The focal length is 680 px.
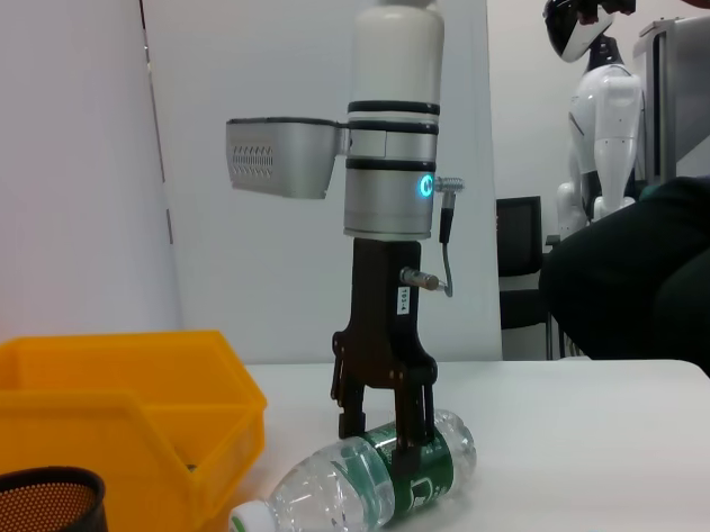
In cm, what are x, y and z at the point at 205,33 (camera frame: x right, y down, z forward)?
(-17.2, -26.8, 79.3)

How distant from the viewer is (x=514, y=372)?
29.43 inches

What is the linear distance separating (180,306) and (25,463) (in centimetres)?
42.9

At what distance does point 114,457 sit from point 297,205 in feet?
1.438

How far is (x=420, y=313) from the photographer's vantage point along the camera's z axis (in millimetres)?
805

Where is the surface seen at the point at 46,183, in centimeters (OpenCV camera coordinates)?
(-27.9, -7.4, 62.3)

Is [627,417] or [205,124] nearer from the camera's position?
[627,417]

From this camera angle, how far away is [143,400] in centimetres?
54.9

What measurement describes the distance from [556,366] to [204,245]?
1.428 ft

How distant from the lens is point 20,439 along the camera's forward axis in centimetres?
43.4

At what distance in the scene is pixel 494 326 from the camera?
2.604ft

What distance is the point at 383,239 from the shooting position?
15.96 inches

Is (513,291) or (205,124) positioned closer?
(205,124)

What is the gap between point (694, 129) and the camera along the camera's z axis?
1.887m

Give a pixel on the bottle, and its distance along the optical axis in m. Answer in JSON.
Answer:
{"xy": [366, 476], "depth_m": 0.430}

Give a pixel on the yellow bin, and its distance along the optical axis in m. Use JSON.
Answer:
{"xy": [118, 414], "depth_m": 0.412}

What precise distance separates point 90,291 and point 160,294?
0.141 metres

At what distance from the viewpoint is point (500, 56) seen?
104.57 inches

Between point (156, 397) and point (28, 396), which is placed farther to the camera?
point (156, 397)
